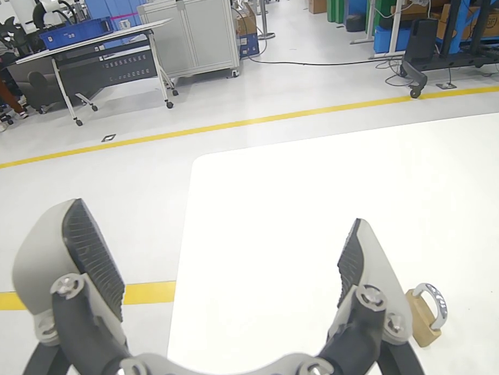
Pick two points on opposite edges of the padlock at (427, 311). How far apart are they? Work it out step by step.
True span ≈ 5.5 cm
Opposite edges: (423, 283), (433, 341)
Span in pixels = sqrt((433 - 423)^2 + (341 - 283)^2) = 59 px
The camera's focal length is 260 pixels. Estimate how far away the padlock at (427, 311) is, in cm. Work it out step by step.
Distance from the camera = focal length * true span / span in pixels = 260 * 5.5 / 59 = 24.2 cm
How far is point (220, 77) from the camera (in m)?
3.052
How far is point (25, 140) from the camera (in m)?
2.724
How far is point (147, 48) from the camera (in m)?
2.540
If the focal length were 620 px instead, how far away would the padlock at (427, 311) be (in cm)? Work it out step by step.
Distance from the camera = focal length * true span / span in pixels = 620 * 5.5 / 59 = 57.8 cm
